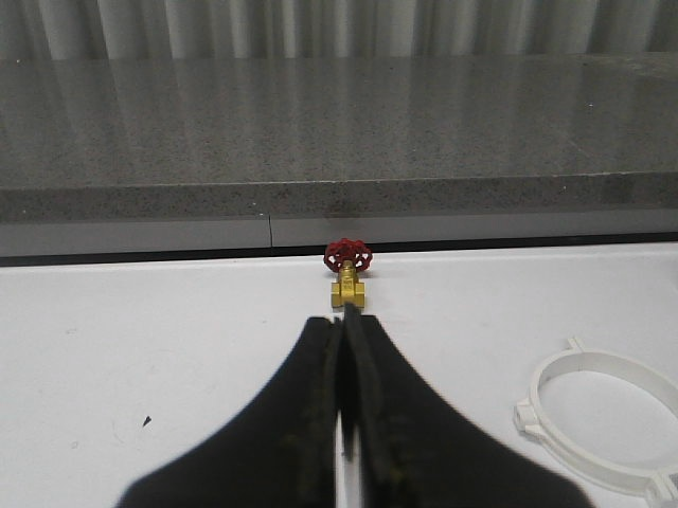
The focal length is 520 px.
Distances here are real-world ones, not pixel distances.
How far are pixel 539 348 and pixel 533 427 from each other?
0.102 meters

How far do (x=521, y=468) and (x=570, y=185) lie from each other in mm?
561

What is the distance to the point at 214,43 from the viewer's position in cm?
110.7

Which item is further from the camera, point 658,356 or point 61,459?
point 658,356

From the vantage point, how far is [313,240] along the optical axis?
61.0 centimetres

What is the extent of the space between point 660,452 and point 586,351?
0.090 metres

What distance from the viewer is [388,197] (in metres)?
0.573

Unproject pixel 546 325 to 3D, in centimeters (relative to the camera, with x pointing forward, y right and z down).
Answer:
(49.9, 19.7, 9.1)

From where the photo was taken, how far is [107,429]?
1.330 ft

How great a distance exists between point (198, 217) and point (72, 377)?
0.677 ft

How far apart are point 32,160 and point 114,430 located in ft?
1.229

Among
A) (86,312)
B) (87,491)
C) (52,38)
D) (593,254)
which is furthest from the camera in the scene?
(52,38)

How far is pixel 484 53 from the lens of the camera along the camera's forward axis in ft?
3.765

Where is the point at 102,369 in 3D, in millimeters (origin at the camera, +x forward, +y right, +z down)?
(459, -208, 122)

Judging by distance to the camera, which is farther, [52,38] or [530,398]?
[52,38]

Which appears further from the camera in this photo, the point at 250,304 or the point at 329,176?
the point at 329,176

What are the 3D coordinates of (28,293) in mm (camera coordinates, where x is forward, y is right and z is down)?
(557, -332, 67)

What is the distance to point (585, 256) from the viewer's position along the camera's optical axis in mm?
594

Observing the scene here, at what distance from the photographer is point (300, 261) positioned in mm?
600

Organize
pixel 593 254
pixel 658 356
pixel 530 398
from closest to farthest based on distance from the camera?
pixel 530 398
pixel 658 356
pixel 593 254

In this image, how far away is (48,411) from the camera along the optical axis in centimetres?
42.1

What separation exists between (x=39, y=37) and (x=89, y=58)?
0.106 metres

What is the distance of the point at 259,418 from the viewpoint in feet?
0.250
